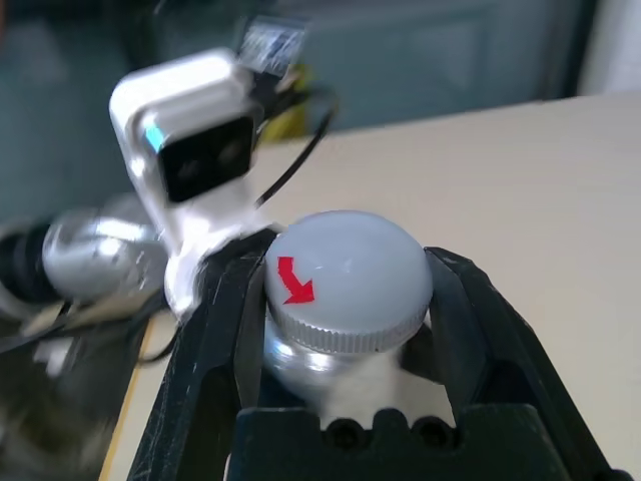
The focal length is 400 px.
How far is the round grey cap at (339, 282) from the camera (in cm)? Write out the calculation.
Actual size ≈ 4.9 cm
Opposite edges: (265, 282), (432, 282)
Apparent size = 432 - 265 = 167 px
Distance = focal length * actual size / apparent size = 400 * 4.9 / 167 = 11.7 cm
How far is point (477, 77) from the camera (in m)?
1.31
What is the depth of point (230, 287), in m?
0.10
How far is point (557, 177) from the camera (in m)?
0.49
